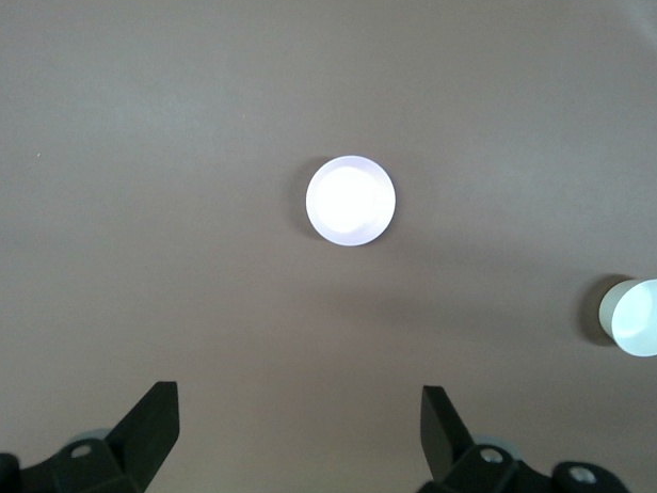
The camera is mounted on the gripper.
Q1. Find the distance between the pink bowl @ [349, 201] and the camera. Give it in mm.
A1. 597

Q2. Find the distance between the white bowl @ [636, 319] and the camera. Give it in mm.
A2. 604

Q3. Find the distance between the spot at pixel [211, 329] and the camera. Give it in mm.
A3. 623

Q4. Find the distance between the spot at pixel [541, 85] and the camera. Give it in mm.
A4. 590

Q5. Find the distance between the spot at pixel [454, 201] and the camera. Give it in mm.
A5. 611

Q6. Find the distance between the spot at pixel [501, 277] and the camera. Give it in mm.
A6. 633

